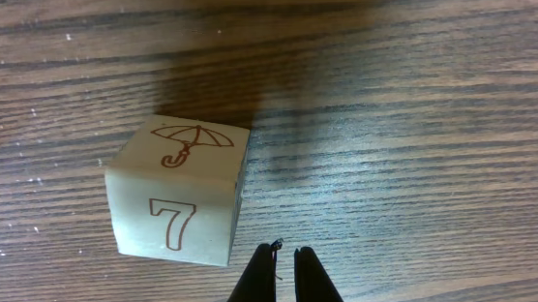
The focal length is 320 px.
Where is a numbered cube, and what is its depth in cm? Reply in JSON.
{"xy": [175, 170], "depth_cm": 7.5}
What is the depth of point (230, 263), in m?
0.133
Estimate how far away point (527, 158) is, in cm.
10.5
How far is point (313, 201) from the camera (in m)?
0.115
